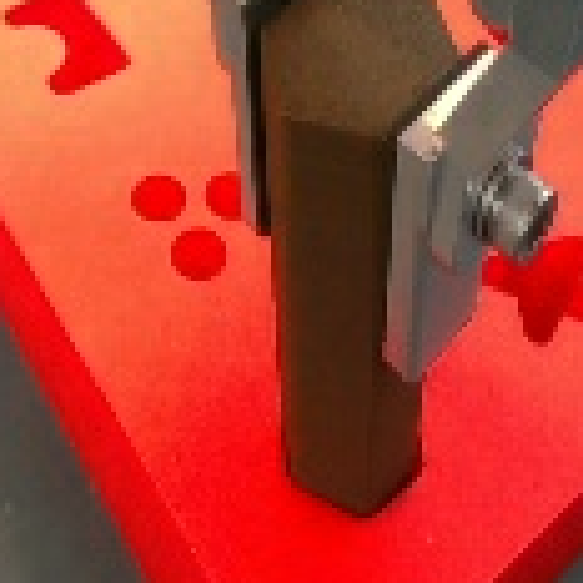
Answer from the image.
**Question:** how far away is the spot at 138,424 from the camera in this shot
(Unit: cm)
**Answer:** Maybe 18.4 cm.

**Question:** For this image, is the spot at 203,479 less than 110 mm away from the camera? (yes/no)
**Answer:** no

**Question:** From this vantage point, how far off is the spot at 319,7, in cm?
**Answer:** Its depth is about 13.7 cm.

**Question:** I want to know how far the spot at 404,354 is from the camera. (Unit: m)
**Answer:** Roughly 0.136 m from the viewpoint.

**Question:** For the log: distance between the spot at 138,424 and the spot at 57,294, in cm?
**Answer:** Around 3.8 cm, point to point.

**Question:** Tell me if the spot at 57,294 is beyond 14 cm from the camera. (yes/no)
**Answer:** yes

